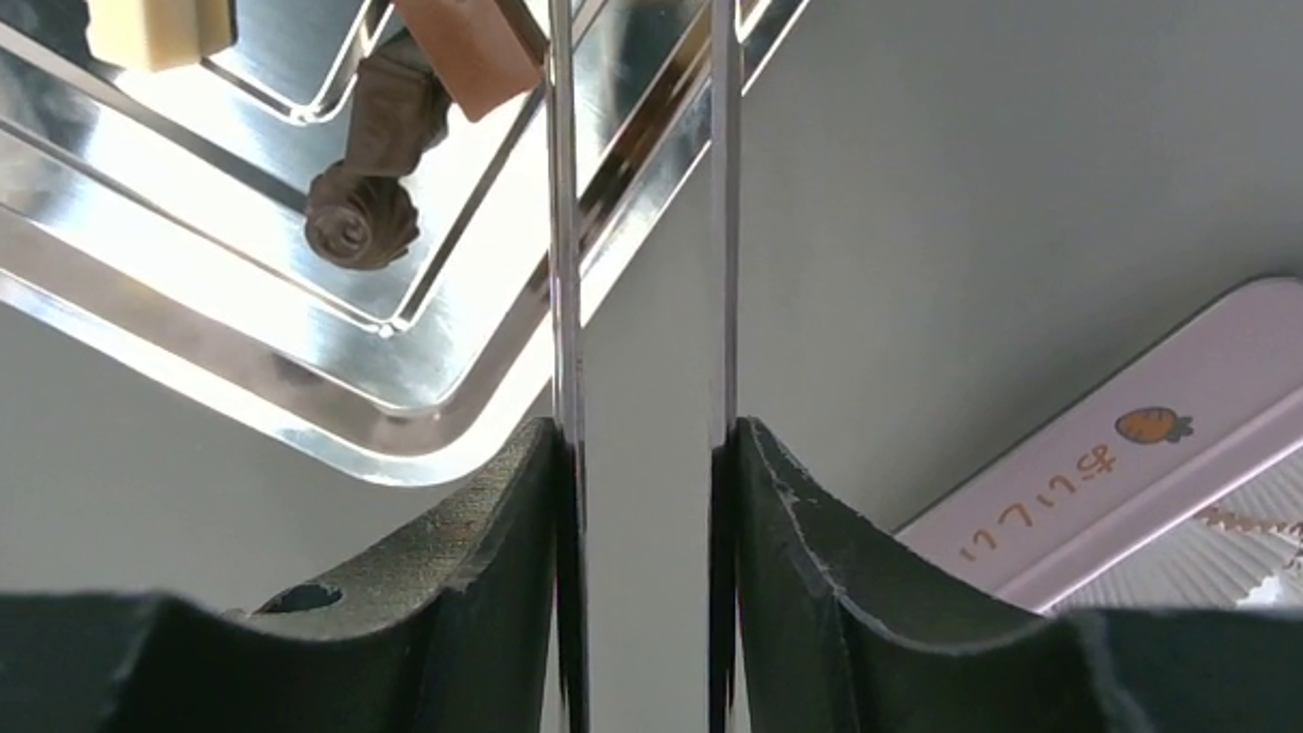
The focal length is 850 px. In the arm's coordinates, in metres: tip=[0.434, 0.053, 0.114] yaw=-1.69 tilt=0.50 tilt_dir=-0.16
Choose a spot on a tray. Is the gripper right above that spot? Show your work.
Tray: pixel (140, 198)
Spot straight below the gripper: (645, 265)
Gap right in the image ≈ -0.137 m
Gap up in the image ≈ 0.020 m
Image right, in the arm's axes = (cos(yaw), sin(yaw)) = (cos(-1.69), sin(-1.69)) = (-0.119, -0.993)
Image up, in the arm's axes = (-sin(yaw), cos(yaw)) = (0.993, -0.119)
Move = gap right * image right + gap up * image up = -0.137 * (-0.119, -0.993) + 0.020 * (0.993, -0.119) = (0.036, 0.134) m
Target = tip + move = (0.434, 0.053) + (0.036, 0.134) = (0.470, 0.187) m
Distance to move = sqrt(0.036^2 + 0.134^2) = 0.139 m
Lined up (within 0.02 m)? 0.139 >= 0.02, so no
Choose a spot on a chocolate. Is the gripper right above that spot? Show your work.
Chocolate: pixel (480, 41)
Spot straight below the gripper: (645, 265)
Gap right in the image ≈ -0.039 m
Gap up in the image ≈ 0.062 m
Image right, in the arm's axes = (cos(yaw), sin(yaw)) = (cos(-1.69), sin(-1.69)) = (-0.119, -0.993)
Image up, in the arm's axes = (-sin(yaw), cos(yaw)) = (0.993, -0.119)
Move = gap right * image right + gap up * image up = -0.039 * (-0.119, -0.993) + 0.062 * (0.993, -0.119) = (0.066, 0.031) m
Target = tip + move = (0.434, 0.053) + (0.066, 0.031) = (0.500, 0.084) m
Distance to move = sqrt(0.066^2 + 0.031^2) = 0.073 m
Lined up (within 0.02 m)? 0.073 >= 0.02, so no
